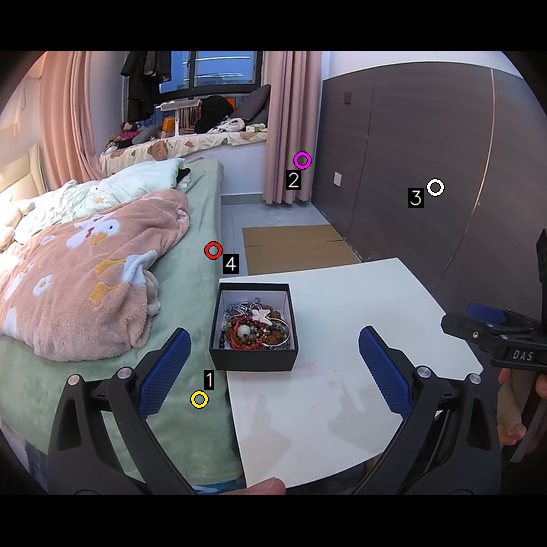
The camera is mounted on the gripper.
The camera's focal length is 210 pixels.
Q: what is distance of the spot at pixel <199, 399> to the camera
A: 226 millimetres or so.
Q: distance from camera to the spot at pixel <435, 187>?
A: Approximately 619 millimetres.
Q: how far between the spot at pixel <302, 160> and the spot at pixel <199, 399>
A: roughly 1770 millimetres
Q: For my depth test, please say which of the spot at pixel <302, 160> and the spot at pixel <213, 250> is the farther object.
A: The more distant is the spot at pixel <302, 160>.
